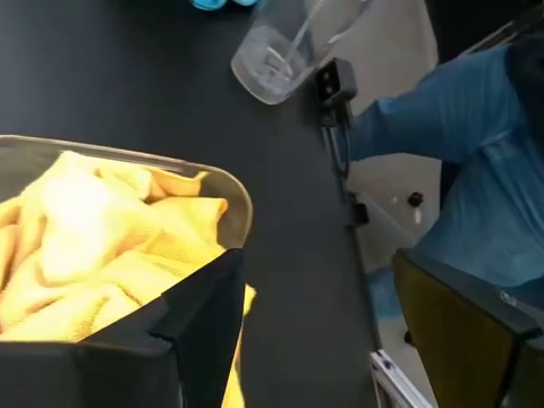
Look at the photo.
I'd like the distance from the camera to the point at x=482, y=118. 29.7 inches
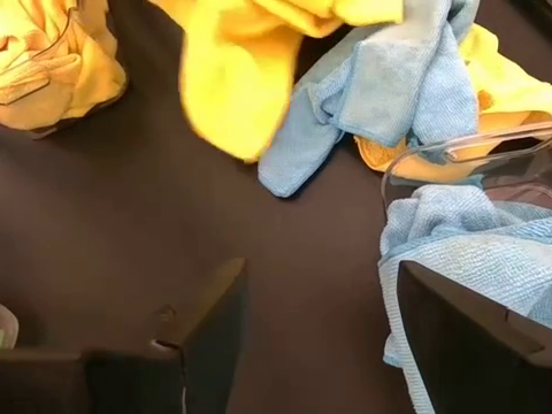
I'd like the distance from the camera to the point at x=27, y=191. 17.4 inches
